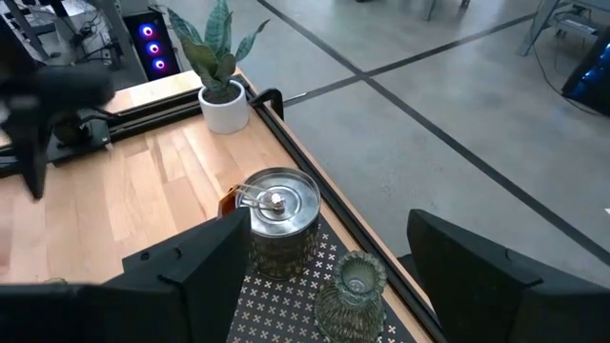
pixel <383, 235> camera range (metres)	1.43
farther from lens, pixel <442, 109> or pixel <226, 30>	pixel <442, 109>
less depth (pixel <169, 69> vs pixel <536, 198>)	pixel <536, 198>
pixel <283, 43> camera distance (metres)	2.69
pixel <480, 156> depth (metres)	1.78
